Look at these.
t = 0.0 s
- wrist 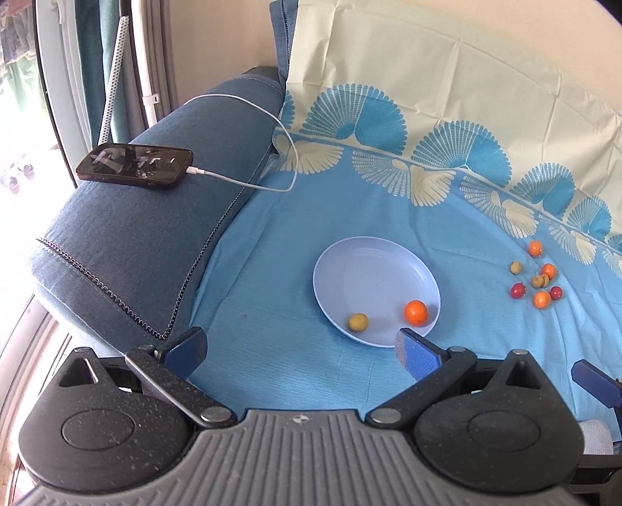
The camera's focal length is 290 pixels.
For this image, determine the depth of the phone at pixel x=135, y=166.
11.8 in
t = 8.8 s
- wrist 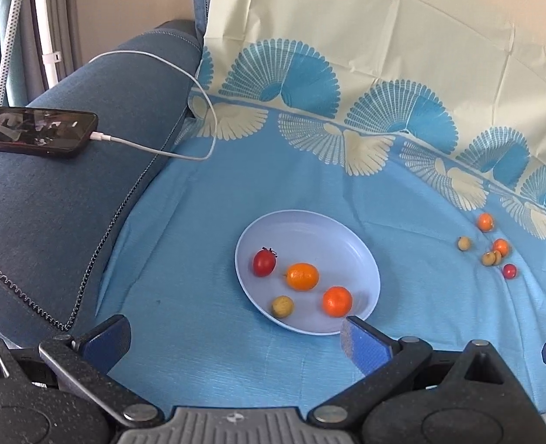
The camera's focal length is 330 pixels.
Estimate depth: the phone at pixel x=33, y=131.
10.4 in
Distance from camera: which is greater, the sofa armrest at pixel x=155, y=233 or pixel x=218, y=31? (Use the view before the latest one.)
Pixel x=218, y=31
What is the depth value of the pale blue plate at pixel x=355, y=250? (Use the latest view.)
17.7 in
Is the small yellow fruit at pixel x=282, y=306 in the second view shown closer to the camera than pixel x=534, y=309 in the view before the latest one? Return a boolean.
True
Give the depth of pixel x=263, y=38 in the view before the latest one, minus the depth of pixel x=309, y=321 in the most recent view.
12.4 in
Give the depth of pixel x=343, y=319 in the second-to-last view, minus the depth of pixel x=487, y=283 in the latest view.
-4.0 in
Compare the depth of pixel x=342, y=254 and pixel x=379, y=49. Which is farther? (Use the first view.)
Pixel x=379, y=49
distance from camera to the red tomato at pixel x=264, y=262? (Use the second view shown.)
15.3 in
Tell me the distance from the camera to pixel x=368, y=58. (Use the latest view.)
24.1 in
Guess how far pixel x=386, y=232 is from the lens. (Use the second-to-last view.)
19.8 in
